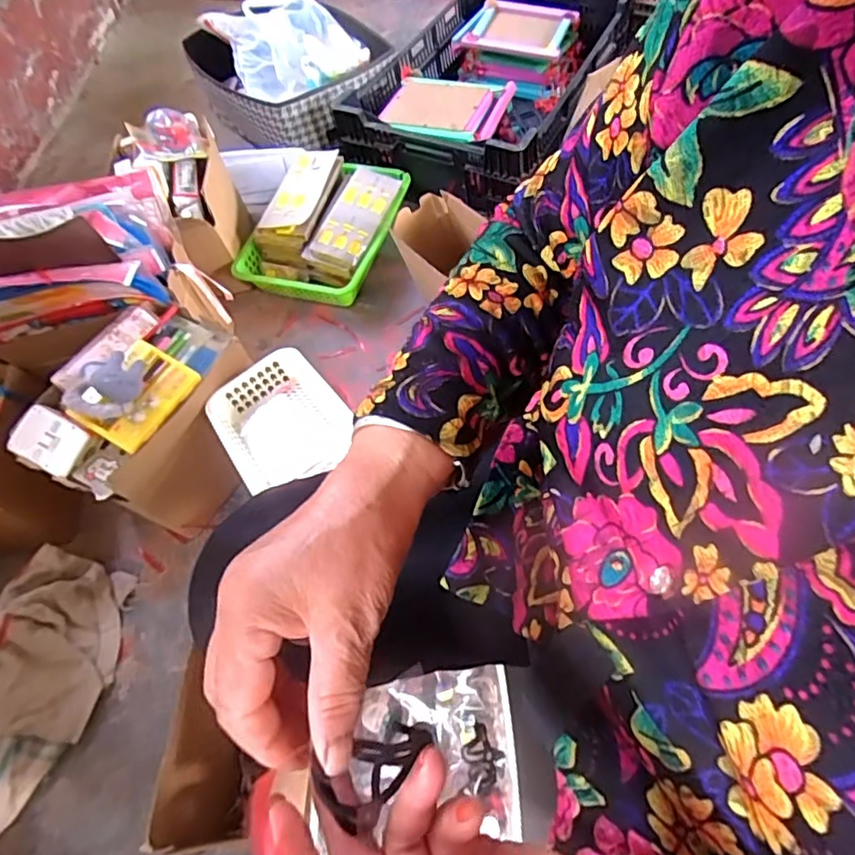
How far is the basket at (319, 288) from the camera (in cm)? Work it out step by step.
Endpoints: (353, 165), (287, 297)
Actual size ~ 28.0 cm
Size in pixels = sqrt((353 - 287)**2 + (297 - 165)**2) = 148 px
Focal length ~ 580 px
Distance from the camera = focal length * actual size / size in pixels = 580 * 28.0 / 148 = 109.7 cm
